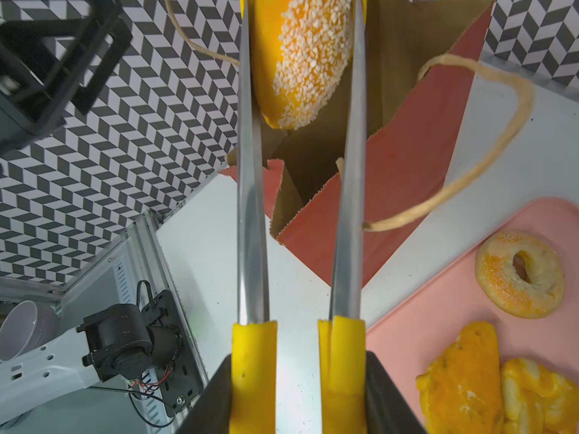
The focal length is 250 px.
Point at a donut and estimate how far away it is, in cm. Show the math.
Location: (513, 253)
Edges: (499, 307), (542, 241)
Size in pixels = sqrt((542 - 499)^2 + (307 - 241)^2) = 79 px
Real size ≈ 9.3 cm
Depth = focal length * real size / size in pixels = 250 * 9.3 / 79 = 29.4 cm
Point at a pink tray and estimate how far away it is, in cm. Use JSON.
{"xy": [576, 340], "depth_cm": 28.6}
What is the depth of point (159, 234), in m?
0.566
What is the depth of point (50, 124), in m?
0.131
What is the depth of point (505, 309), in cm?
30.9
